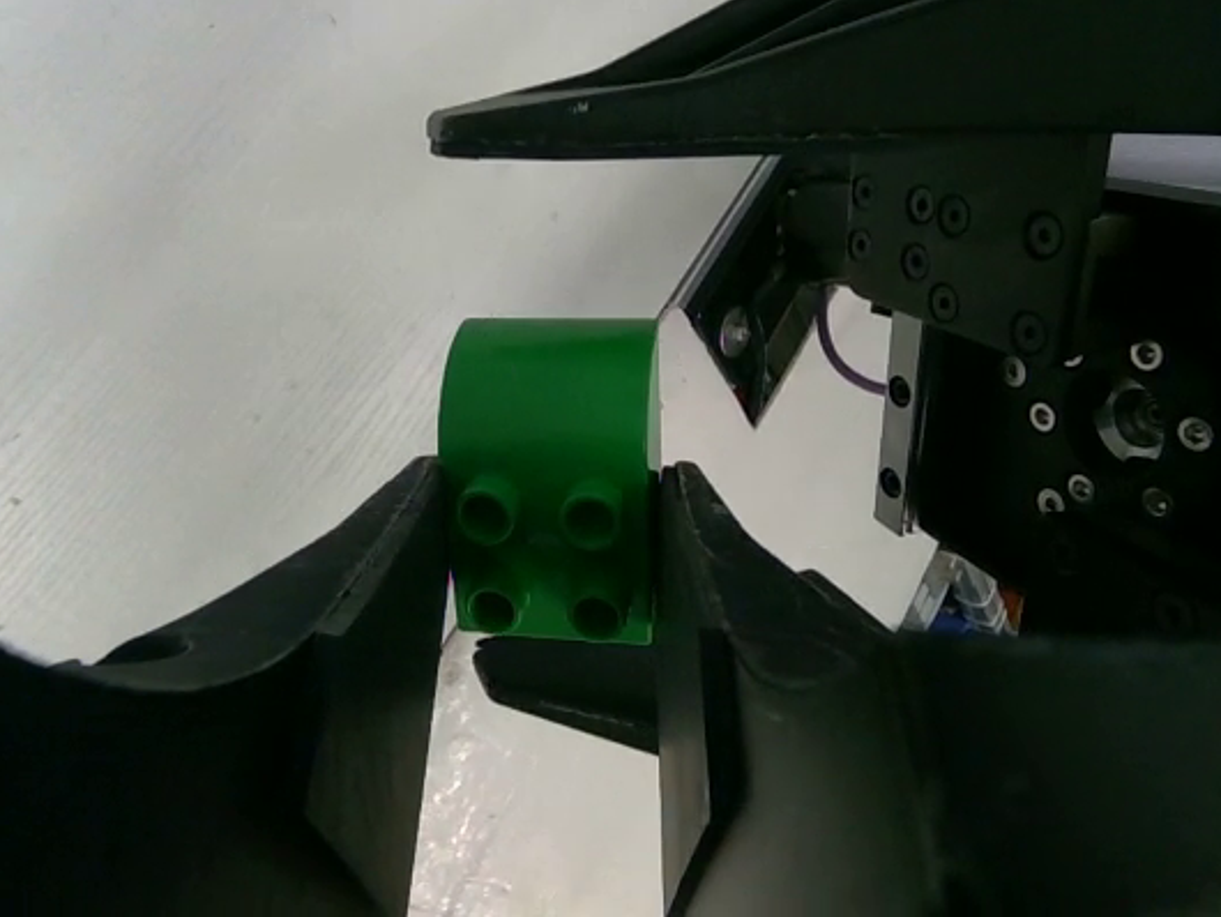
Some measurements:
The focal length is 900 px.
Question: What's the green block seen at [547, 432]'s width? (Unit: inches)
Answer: It measures about 1.2 inches.

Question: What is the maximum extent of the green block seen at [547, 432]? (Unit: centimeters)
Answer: It measures roughly 4.8 centimeters.

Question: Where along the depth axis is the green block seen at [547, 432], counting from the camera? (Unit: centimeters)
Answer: Depth: 13.0 centimeters.

